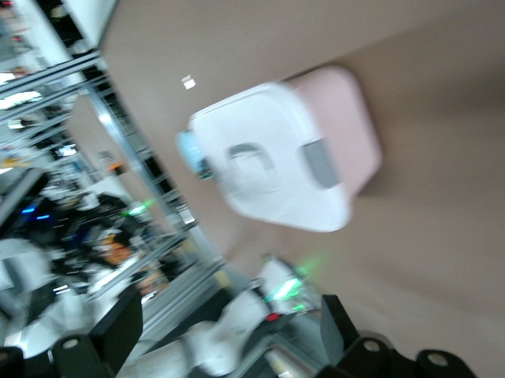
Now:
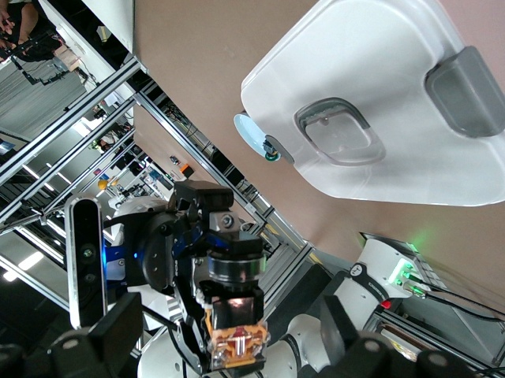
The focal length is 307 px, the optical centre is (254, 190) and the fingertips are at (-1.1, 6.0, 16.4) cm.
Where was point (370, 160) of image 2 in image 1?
[271, 190]
